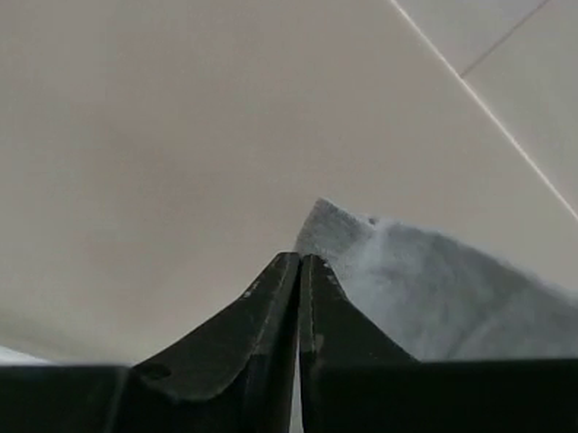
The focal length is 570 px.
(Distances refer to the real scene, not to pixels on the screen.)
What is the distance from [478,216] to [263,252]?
10.43 inches

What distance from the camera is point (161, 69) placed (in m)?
0.48

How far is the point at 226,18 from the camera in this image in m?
0.47

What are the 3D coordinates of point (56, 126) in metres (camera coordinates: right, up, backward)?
(-0.199, 0.078, -0.494)

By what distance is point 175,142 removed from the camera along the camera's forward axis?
0.53 m

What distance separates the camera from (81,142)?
50.9 centimetres

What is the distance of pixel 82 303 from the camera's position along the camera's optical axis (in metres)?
0.64

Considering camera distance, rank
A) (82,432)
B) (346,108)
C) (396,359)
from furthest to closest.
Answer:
(346,108)
(396,359)
(82,432)

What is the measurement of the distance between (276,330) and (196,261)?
54.5 centimetres

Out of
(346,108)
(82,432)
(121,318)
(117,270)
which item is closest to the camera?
(82,432)

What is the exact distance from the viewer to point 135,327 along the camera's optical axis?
0.68 metres

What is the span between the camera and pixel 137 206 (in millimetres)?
566

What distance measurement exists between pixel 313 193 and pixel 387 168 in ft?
0.28

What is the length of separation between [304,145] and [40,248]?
0.925 ft

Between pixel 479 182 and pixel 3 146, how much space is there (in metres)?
0.49

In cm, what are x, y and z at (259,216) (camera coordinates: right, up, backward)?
(-3.1, 0.0, -60.8)

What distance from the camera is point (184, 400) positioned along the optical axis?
42 mm

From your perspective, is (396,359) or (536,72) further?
(536,72)

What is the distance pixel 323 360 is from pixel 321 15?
1.463 ft

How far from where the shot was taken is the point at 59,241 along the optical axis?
1.882ft

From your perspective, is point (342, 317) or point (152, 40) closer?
point (342, 317)

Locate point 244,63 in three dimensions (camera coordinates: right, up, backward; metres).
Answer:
(-0.038, 0.133, -0.493)
